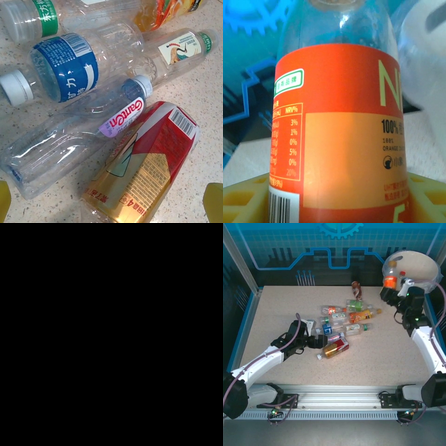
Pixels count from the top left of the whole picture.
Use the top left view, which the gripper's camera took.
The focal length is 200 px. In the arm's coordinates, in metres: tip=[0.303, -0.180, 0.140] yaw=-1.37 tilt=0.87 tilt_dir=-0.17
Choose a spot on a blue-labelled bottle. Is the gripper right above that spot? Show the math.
Blue-labelled bottle: at (63, 68)
Going straight down, the gripper lands at: (58, 188)
Offset right in the picture ≈ -0.015 m, ignoring height (the point only appears right of the landing spot because of the viewpoint)
Offset up in the picture ≈ 0.103 m
Picture right, in the arm's axes = (cos(yaw), sin(yaw)) = (cos(-1.37), sin(-1.37)) = (0.199, -0.980)
Picture up, in the arm's axes = (-sin(yaw), cos(yaw)) = (0.980, 0.199)
Move = offset right × picture right + offset up × picture up = -0.015 × (0.199, -0.980) + 0.103 × (0.980, 0.199) = (0.098, 0.035) m
Target = tip + move = (0.303, -0.180) + (0.098, 0.035) = (0.401, -0.145) m
Distance to move = √(0.098² + 0.035²) = 0.104 m
Lined up (within 0.02 m)? 0.104 ≥ 0.02, so no
